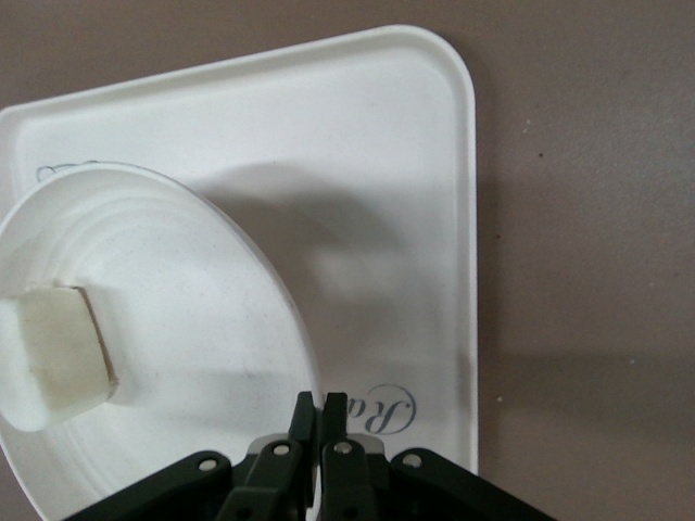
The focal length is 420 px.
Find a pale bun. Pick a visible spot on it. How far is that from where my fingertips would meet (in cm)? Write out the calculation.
Where the fingertips would meet: pixel (322, 415), depth ≈ 16.4 cm
Pale bun: pixel (53, 353), depth ≈ 18.0 cm
Ahead = object depth − fingertip depth = 18.0 − 16.4 = 1.6 cm
Right of the fingertips ≈ -11.8 cm
Down from the fingertips ≈ -2.0 cm
Straight-line distance = √(ahead² + right² + down²) = √(1.6² + (-11.8)² + (-2.0)²) = 12.1 cm
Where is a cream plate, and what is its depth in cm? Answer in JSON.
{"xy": [197, 304], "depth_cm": 17.8}
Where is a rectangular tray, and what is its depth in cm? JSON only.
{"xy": [381, 141], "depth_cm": 18.3}
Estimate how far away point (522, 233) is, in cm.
17.1
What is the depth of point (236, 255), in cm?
16.6
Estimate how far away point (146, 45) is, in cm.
22.5
